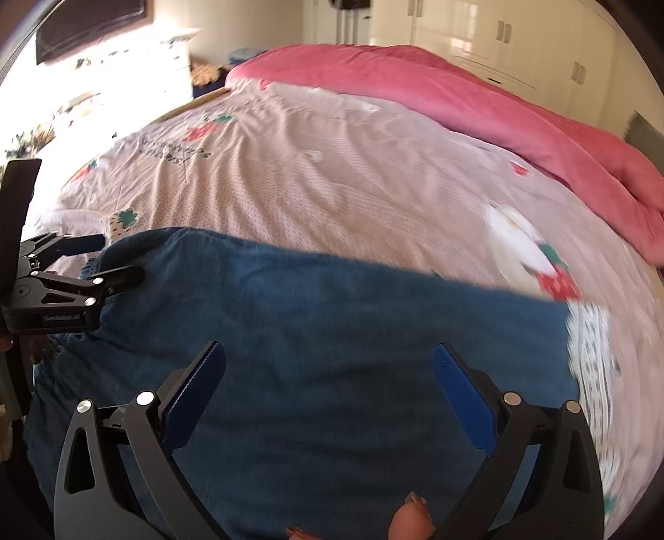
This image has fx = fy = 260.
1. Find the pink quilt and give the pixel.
457,92
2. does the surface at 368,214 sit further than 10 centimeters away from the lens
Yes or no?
yes
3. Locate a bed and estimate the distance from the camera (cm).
353,175, 27.5 centimeters
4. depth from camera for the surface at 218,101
Looks like 52.8 centimeters.
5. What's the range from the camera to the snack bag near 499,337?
I'd need a view that shows the snack bag, and this one doesn't.
